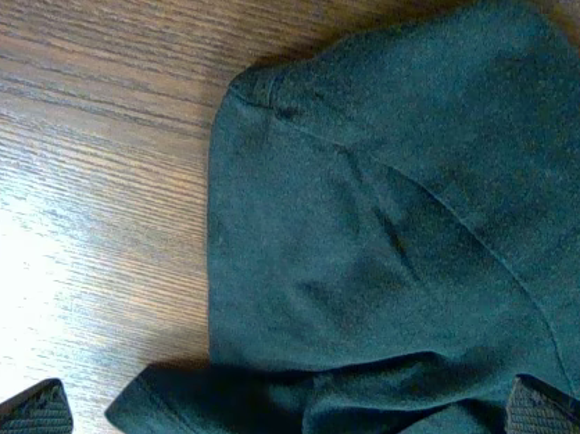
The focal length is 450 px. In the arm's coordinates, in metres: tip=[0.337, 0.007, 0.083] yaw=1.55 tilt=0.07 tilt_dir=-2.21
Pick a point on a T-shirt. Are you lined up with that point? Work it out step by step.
T-shirt: at (466, 239)
Going straight down, the gripper lands at: (302, 235)
Error right in the picture: about 0.063 m
Error up in the picture: about 0.001 m
Picture right, in the arm's axes = (cos(yaw), sin(yaw)) = (cos(1.55), sin(1.55)) = (0.021, 1.000)
Picture up, in the arm's axes = (-sin(yaw), cos(yaw)) = (-1.000, 0.021)
Move = error right * picture right + error up * picture up = 0.063 * (0.021, 1.000) + 0.001 * (-1.000, 0.021) = (0.000, 0.063) m
Target = tip + move = (0.337, 0.007) + (0.000, 0.063) = (0.337, 0.070) m
Length of the move = sqrt(0.000^2 + 0.063^2) = 0.063 m
Lined up (within 0.02 m)? 0.063 >= 0.02, so no
